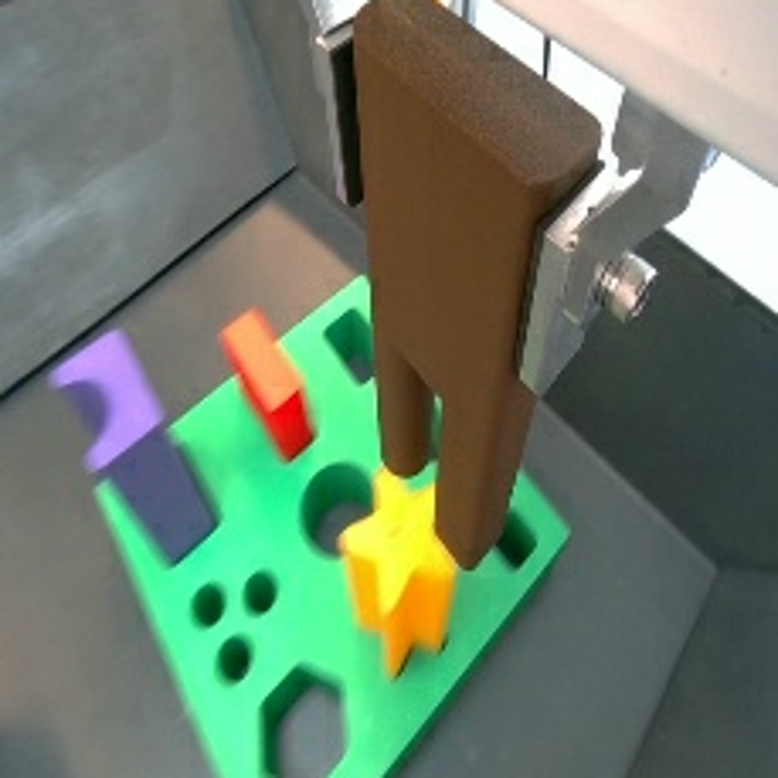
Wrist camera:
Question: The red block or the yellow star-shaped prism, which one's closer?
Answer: yellow star-shaped prism

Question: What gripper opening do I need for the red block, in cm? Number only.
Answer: 3.2

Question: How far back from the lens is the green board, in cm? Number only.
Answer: 32.5

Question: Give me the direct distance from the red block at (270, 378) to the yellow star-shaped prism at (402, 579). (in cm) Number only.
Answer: 15.1

